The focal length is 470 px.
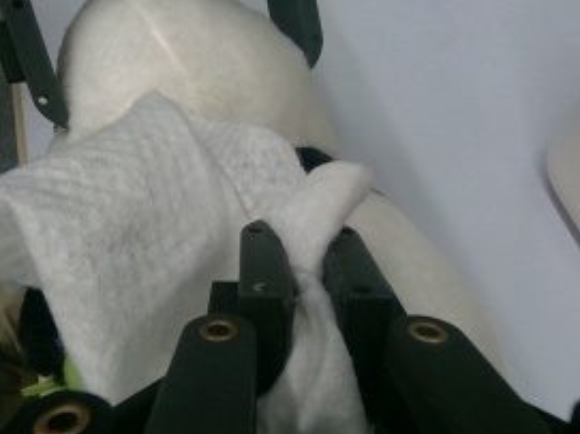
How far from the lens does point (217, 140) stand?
14.8 centimetres

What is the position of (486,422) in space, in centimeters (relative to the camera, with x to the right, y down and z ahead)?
(2.2, 2.4, 5.5)

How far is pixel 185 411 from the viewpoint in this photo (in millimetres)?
55

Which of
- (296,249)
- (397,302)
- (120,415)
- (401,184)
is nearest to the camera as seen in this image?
(120,415)

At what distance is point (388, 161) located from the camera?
281 millimetres

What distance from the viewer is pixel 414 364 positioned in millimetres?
66

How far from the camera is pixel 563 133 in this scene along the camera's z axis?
25.0 centimetres

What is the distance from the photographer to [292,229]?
10.9 centimetres

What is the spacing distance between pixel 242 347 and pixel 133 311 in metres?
0.05

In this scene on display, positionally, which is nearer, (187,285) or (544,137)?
(187,285)

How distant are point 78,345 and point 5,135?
124.7 centimetres

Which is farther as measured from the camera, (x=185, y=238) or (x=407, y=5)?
(x=407, y=5)

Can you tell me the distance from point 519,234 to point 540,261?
0.058ft

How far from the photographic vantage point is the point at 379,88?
0.31 meters

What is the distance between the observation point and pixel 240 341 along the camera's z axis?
0.07 metres

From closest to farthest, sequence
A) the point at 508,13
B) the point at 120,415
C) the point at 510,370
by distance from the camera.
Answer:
the point at 120,415 < the point at 510,370 < the point at 508,13

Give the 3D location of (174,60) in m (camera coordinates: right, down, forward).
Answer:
(-0.040, -0.054, 0.158)

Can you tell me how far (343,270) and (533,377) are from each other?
0.18 meters

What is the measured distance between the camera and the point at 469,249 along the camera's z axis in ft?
0.84

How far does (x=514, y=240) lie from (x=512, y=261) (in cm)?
1.3

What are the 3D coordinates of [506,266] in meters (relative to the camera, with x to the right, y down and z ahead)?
(0.111, 0.026, 0.251)

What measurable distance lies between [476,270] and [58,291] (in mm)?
214

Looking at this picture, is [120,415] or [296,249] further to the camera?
[296,249]
